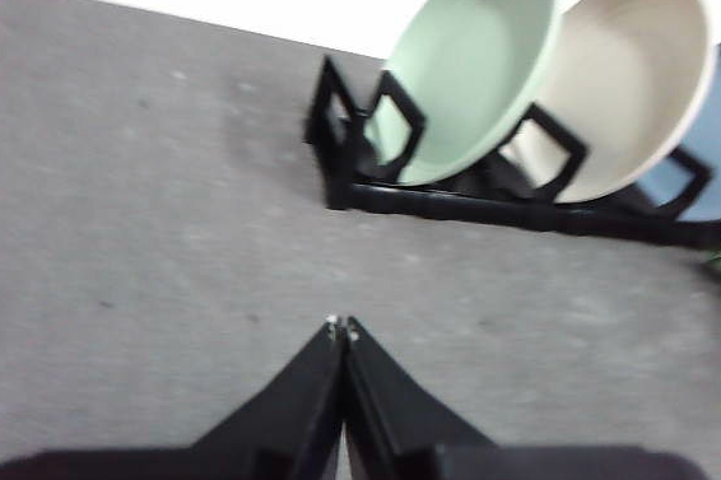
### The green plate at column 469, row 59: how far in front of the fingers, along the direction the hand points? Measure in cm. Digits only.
38

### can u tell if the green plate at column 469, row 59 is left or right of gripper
right

